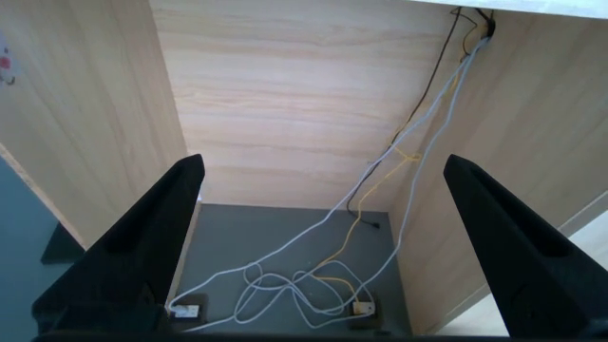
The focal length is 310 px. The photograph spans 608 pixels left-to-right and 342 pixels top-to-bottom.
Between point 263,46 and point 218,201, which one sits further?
point 218,201

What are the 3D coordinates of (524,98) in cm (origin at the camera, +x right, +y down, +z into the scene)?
(40.8, -15.4, 60.5)

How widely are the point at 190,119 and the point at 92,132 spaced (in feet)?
1.319

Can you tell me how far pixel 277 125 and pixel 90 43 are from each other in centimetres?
49.9

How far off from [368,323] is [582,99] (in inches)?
30.95

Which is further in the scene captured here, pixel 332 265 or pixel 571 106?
pixel 332 265

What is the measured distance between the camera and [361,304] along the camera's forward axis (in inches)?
40.28

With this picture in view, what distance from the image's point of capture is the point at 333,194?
116.0 cm

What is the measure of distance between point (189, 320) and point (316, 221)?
51.1cm

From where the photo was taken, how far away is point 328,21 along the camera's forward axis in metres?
0.721

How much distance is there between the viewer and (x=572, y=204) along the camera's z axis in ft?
1.659

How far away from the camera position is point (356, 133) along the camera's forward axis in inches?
37.55

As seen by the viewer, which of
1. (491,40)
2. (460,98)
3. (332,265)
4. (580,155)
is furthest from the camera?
(332,265)

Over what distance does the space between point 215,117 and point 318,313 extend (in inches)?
25.95

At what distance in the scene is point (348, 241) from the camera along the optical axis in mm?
1141

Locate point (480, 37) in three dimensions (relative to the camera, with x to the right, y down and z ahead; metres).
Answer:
(0.389, -0.318, 0.721)

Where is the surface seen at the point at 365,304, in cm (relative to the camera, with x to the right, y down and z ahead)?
(19.1, 38.7, 102.5)

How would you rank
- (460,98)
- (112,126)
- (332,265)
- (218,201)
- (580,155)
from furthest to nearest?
(218,201) > (332,265) > (460,98) > (112,126) > (580,155)

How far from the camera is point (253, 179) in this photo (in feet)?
3.607

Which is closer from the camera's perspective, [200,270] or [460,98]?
[460,98]

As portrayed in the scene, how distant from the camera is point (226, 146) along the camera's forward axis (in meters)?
0.992

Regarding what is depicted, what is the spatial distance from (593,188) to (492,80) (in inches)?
12.17

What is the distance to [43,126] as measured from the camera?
425 millimetres
